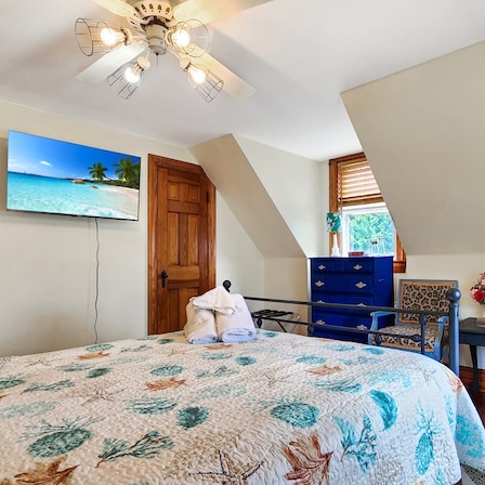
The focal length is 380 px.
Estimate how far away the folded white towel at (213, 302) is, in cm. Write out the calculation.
Opposite edges: (191, 299), (236, 308)
Actual span ≈ 27.3 cm
Span in the image = √((236 − 191)² + (308 − 299)²) = 46 px
Depth = focal length × actual span ÷ span in the image = 380 × 27.3 ÷ 46 = 225.5 cm
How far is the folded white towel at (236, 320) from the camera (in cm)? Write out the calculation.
Opposite edges: (235, 293), (235, 342)
Actual span ≈ 27.7 cm
Span in the image = 342 − 293 = 49 px
Depth = focal length × actual span ÷ span in the image = 380 × 27.7 ÷ 49 = 214.8 cm
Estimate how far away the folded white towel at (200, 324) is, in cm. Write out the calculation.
Opposite edges: (193, 297), (193, 343)
Actual span ≈ 26.1 cm
Span in the image = 343 − 297 = 46 px
Depth = focal length × actual span ÷ span in the image = 380 × 26.1 ÷ 46 = 215.6 cm
